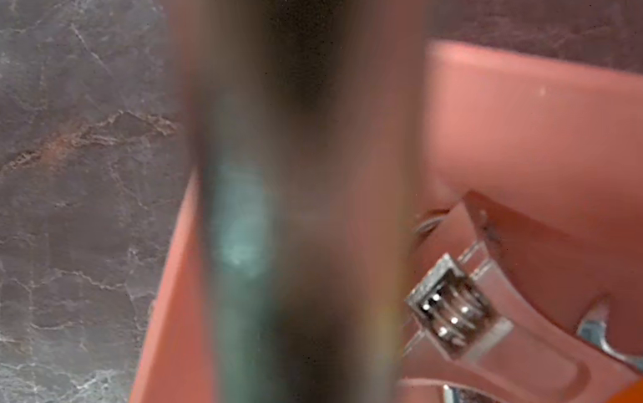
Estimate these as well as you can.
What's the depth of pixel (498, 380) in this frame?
Approximately 12.7 cm.
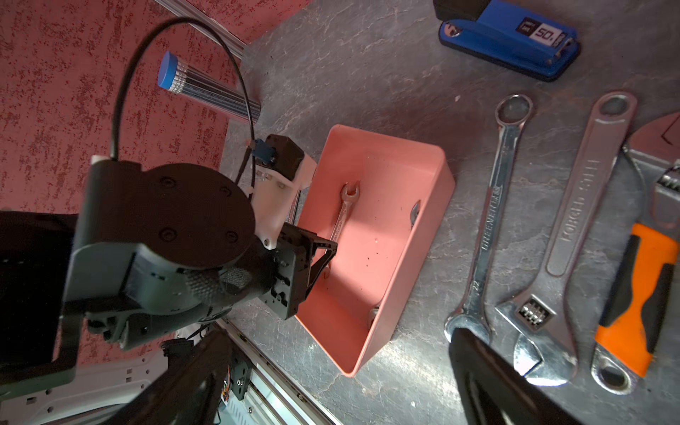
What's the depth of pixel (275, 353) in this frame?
Approximately 43.9 cm.
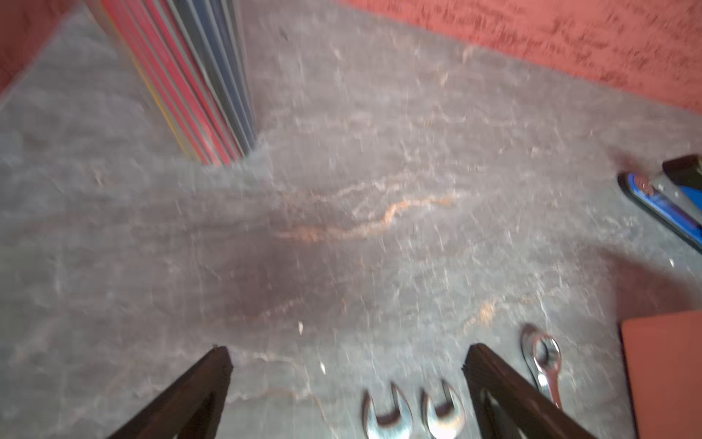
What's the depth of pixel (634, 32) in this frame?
Approximately 34.2 cm.
